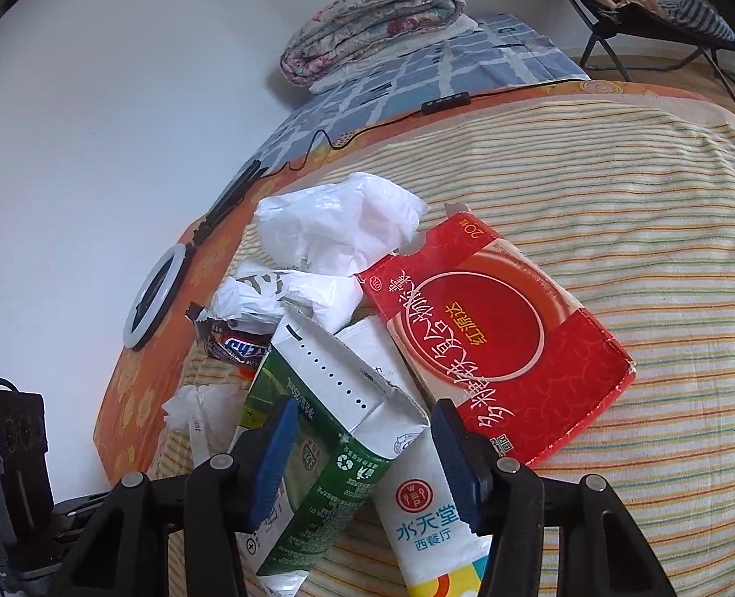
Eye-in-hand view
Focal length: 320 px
Query: I'd like to know how much farther the white bag near (337, 225) is than the napkin packet near (429, 516) from where the camera is. (in m) Answer in JSON.
Result: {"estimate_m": 0.05}
Query: In this photo, does the red box near (496, 337) lie less than 0.3m from the point the shot was taken from? Answer in JSON.
Result: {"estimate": true}
Query: How far back from the spot at (416, 569) is the spot at (300, 161) along the optical axis? (in m) Answer in JSON.
Result: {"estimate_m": 0.41}
Query: Is it the case that the spot at (551, 107) lies farther from the camera than the spot at (275, 477)? Answer in JSON.
Result: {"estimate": true}
Query: If I'm looking through this camera, how far away is the spot at (198, 208)? (in m) Answer in JSON.
Result: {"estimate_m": 0.82}
